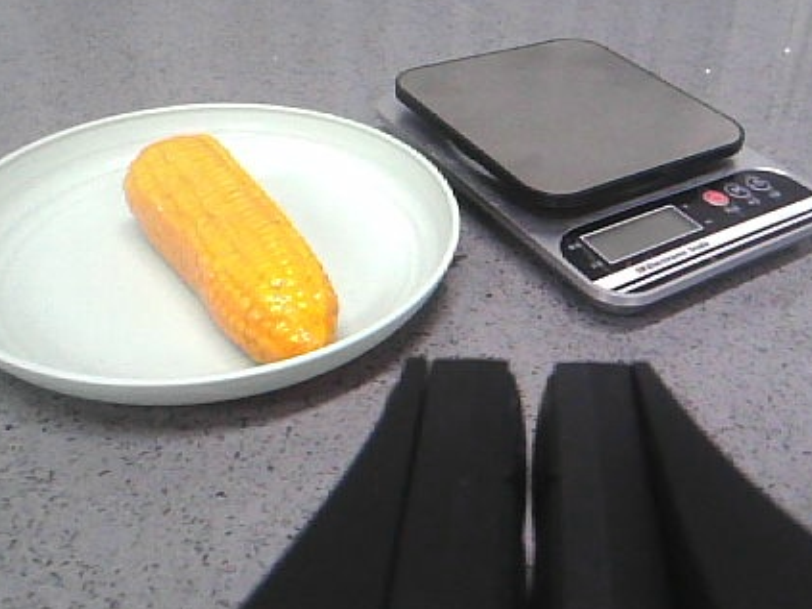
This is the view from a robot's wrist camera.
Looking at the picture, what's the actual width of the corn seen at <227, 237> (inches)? 1.7in
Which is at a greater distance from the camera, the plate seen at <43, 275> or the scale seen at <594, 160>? the scale
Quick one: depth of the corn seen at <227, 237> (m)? 0.350m
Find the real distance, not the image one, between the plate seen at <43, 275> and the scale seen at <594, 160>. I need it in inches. 9.2in
